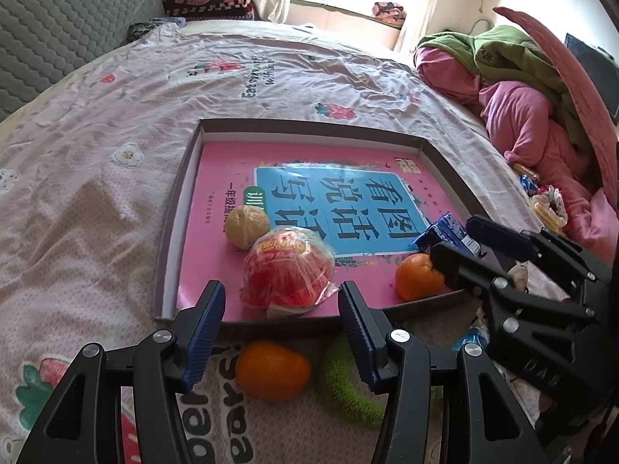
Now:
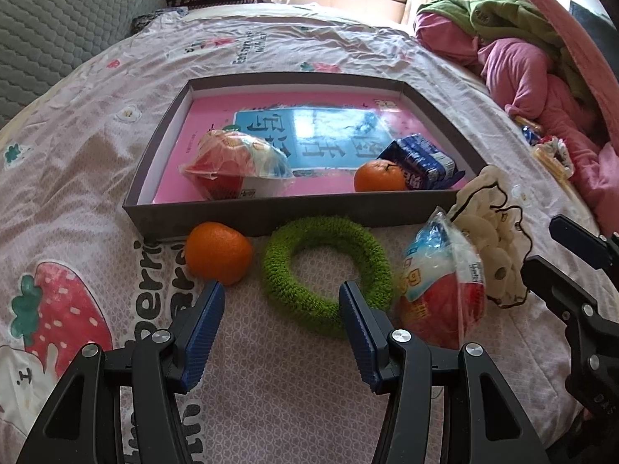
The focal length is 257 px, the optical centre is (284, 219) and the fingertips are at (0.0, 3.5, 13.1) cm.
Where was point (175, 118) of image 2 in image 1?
[188, 173]
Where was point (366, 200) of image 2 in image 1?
[414, 306]
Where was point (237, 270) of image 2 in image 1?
[299, 391]
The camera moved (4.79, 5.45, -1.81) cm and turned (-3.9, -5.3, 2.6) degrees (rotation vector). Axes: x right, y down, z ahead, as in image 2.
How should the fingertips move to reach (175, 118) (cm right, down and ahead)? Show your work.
Match in image 1: (188, 173)
Lens distortion: too large to triangulate
Depth by eye ≈ 24.1 cm
Right of the camera ≈ -11.6 cm
Down from the camera ≈ -10.8 cm
Offset = (right, down, depth) - fingertips = (-11.6, -10.8, 24.1) - (0.0, 3.5, 13.1) = (-11.6, -14.3, 11.0) cm
Would the fingertips close on that exact spot? no
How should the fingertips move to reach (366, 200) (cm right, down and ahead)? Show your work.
Match in image 1: (414, 306)
Lens distortion: too large to triangulate
Depth by eye ≈ 15.5 cm
Right of the camera ≈ 5.2 cm
Down from the camera ≈ -1.2 cm
Offset = (right, down, depth) - fingertips = (5.2, -1.2, 15.5) - (0.0, 3.5, 13.1) = (5.2, -4.7, 2.4) cm
Would the fingertips close on that exact spot? no
